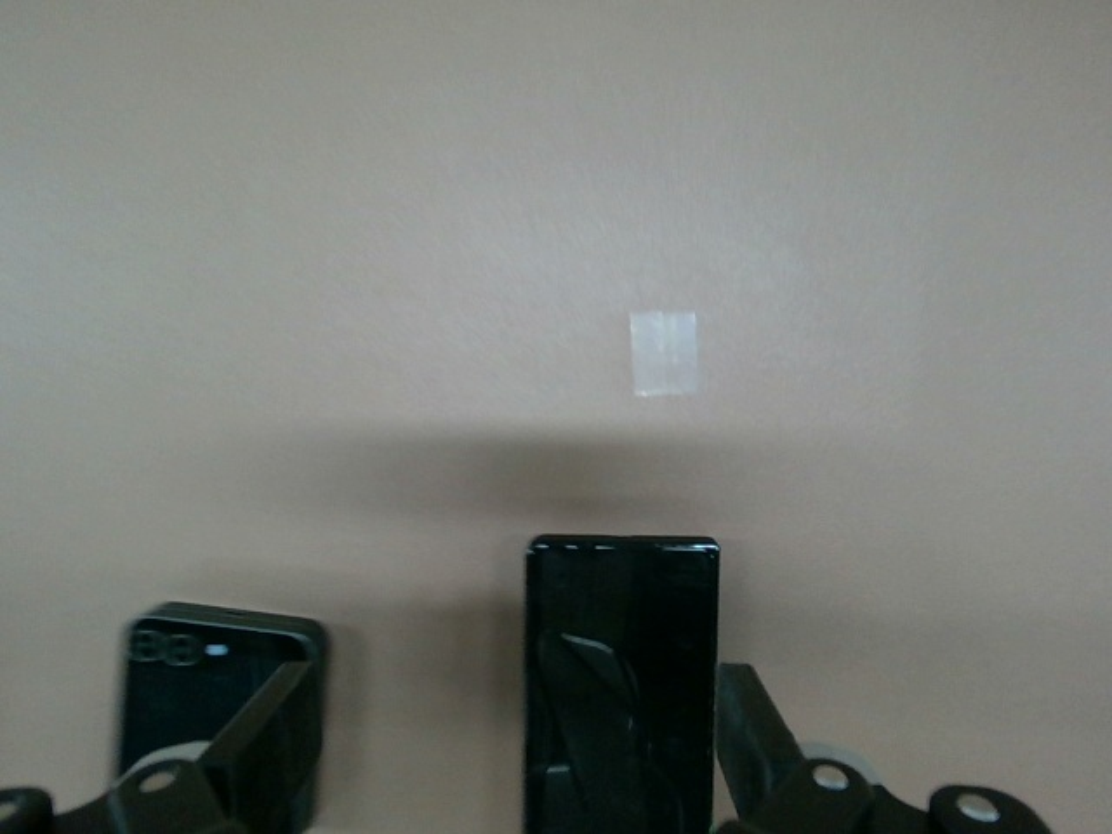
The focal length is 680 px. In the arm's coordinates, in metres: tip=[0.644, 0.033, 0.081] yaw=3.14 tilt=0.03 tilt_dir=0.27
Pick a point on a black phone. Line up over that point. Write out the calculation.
Black phone: pixel (619, 607)
Where the gripper would land: (538, 585)
Offset right in the picture: about 0.028 m
Offset up in the picture: about -0.007 m
Picture right, in the arm's axes = (cos(yaw), sin(yaw)) = (cos(3.14), sin(3.14)) = (-1.000, 0.002)
Picture up, in the arm's axes = (-sin(yaw), cos(yaw)) = (-0.002, -1.000)
Move = offset right * picture right + offset up * picture up = 0.028 * (-1.000, 0.002) + (-0.007) * (-0.002, -1.000) = (-0.028, 0.007) m
Goal = tip + move = (0.644, 0.033) + (-0.028, 0.007) = (0.616, 0.040) m
Distance to move = sqrt((-0.028)^2 + 0.007^2) = 0.029 m
Lined up to begin with (within 0.02 m)? 0.029 >= 0.02, so no
